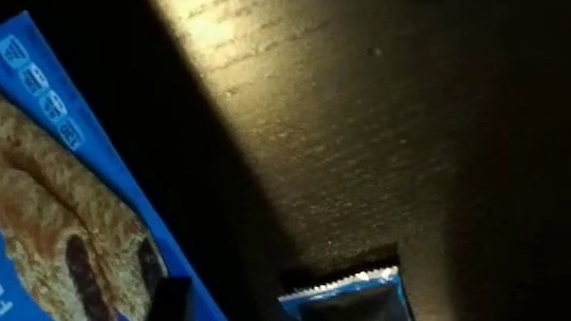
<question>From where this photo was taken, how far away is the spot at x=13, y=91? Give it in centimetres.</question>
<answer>25.9 cm</answer>
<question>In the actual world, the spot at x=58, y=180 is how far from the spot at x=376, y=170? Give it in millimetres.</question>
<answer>116 mm</answer>
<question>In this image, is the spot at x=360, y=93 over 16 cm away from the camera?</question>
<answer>yes</answer>
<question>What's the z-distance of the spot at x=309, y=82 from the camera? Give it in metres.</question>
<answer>0.282 m</answer>
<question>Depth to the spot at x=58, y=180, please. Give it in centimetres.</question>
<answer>26.2 cm</answer>
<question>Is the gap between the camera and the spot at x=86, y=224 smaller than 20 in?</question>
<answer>yes</answer>
